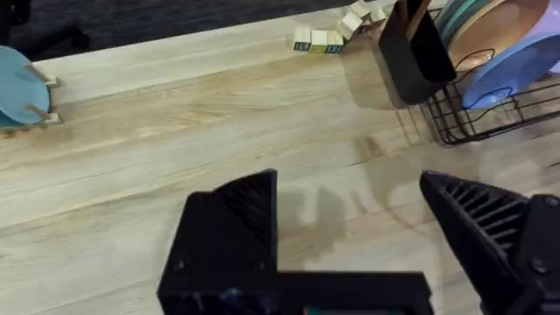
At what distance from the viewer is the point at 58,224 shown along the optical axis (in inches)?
19.84

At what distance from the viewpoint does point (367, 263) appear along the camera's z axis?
1.776ft

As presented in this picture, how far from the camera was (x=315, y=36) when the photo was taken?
600 mm

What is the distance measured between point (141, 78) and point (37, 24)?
1443 millimetres

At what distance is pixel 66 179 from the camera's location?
0.521 meters

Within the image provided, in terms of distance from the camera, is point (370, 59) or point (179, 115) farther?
point (370, 59)

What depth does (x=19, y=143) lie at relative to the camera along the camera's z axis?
0.528 meters

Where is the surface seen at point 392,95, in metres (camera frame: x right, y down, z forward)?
(0.223, -0.126, 0.620)

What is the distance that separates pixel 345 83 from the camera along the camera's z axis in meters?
0.616

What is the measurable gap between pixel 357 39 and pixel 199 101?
337 mm

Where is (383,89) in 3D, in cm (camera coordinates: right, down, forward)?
(20.7, -13.8, 62.1)

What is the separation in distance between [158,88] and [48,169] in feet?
0.730

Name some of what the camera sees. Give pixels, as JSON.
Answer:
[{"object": "black wire rack", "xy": [463, 118]}]

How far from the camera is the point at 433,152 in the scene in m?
0.601

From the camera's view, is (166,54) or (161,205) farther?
(166,54)

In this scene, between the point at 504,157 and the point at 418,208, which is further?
the point at 504,157

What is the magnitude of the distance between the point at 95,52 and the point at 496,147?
776 mm

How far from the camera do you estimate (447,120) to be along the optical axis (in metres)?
0.619
